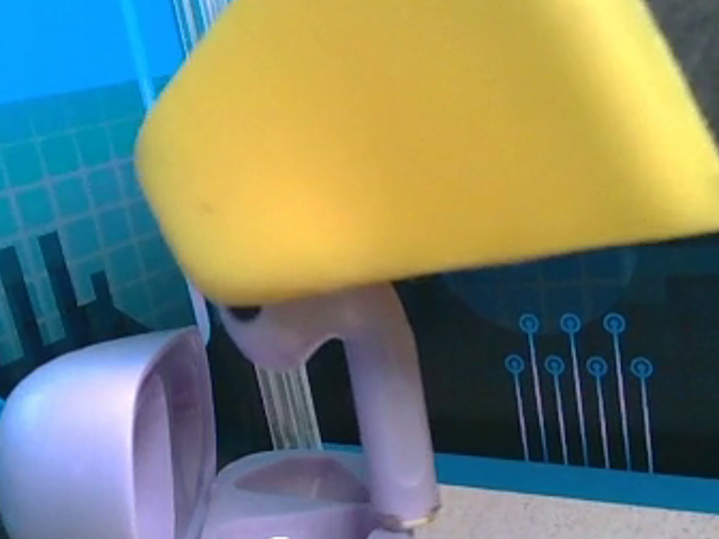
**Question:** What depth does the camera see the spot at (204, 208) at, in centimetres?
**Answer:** 6.1 cm

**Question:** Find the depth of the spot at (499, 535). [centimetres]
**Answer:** 65.6 cm

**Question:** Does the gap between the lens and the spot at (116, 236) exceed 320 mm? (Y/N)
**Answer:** Y

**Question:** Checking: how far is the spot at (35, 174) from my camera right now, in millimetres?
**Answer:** 650 mm

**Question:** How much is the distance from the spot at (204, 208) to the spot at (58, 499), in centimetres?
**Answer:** 2.5 cm

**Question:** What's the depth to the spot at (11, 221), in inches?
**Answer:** 24.8 in

